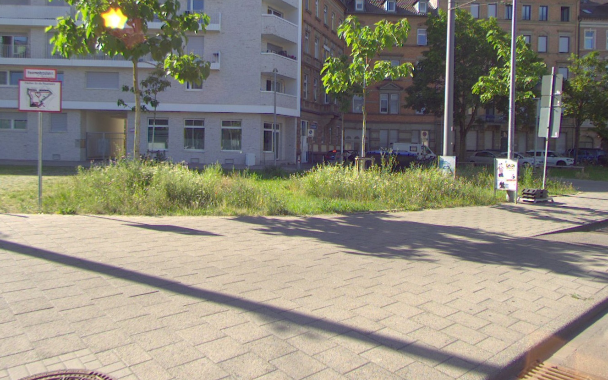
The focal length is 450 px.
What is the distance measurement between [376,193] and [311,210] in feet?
8.51

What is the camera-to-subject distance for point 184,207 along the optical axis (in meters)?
9.01

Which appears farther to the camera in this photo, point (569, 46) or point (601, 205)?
point (569, 46)

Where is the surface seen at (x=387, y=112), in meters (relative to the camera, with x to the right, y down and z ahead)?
(9.00, -8.19, 49.45)

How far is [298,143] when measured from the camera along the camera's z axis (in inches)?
1479

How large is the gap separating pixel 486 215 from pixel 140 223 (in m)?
7.38

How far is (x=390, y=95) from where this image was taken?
49.6 meters

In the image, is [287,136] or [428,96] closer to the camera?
[428,96]

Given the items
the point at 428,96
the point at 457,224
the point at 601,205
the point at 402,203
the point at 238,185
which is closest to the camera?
the point at 457,224

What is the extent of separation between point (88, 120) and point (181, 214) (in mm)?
30382

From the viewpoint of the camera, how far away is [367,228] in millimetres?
8036

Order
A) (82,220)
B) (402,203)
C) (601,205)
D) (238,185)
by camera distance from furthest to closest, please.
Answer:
1. (601,205)
2. (402,203)
3. (238,185)
4. (82,220)

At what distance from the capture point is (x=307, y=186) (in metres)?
13.1

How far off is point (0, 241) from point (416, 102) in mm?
30503

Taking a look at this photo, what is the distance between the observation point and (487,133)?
51021mm

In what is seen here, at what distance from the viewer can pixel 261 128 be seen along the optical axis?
3428 centimetres

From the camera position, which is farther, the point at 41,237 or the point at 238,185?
the point at 238,185

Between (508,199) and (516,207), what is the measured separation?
1.73 metres

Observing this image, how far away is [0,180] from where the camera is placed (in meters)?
14.3

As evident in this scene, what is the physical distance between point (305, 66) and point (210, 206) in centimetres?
3073

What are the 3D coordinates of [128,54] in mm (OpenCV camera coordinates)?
(-3651, -2722, 9167)

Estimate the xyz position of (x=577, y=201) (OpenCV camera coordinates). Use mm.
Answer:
(8342, 299, 14373)

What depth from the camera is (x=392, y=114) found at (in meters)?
49.7
